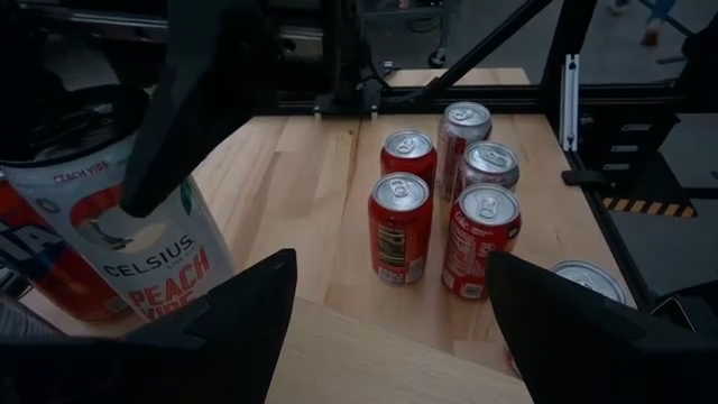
1. Find the left/right offset of the red can at column 485, row 223 relative to the tips of the gripper. Give it in centimetres. Count right as positive.
+9.8
2. The white can at column 158, row 256, left of the hand or right of it?
left
3. How far is the red can at column 485, row 223 from me, looking through this camera in centimetres?
32.0
